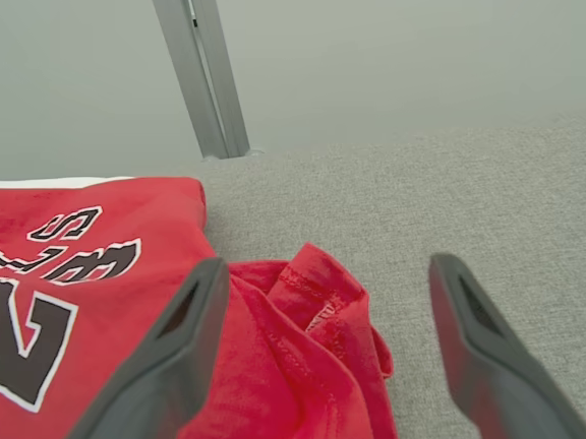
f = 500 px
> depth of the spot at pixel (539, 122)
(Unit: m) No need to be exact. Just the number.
0.42
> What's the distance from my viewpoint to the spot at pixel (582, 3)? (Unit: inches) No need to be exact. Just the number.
25
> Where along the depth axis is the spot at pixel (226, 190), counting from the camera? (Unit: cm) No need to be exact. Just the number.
38
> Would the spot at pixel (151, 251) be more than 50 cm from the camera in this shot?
No
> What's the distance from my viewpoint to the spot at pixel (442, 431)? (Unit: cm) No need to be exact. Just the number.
19
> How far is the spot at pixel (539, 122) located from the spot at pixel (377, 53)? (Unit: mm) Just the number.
304
